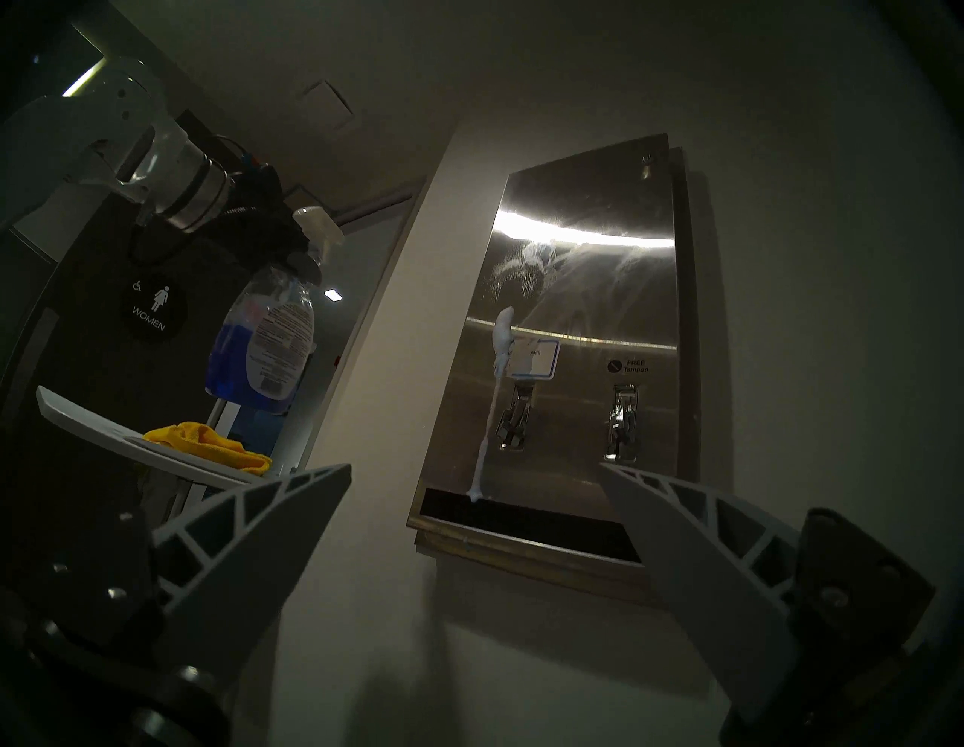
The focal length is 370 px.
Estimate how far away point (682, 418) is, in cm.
37.0
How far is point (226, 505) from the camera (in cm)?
7.4
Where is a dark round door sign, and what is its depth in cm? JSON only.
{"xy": [152, 299], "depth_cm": 138.7}
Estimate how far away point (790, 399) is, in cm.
34.9
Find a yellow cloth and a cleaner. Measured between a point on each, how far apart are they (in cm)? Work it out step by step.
Yellow cloth: pixel (196, 439), depth: about 55.4 cm
Cleaner: pixel (262, 346), depth: about 39.8 cm
Difference in the image plane: about 26.4 cm
Depth difference = 55.4 - 39.8 = 15.6 cm
Total distance = sqrt(difference in the image plane^2 + depth difference^2) = sqrt(26.4^2 + 15.6^2) = 30.7 cm
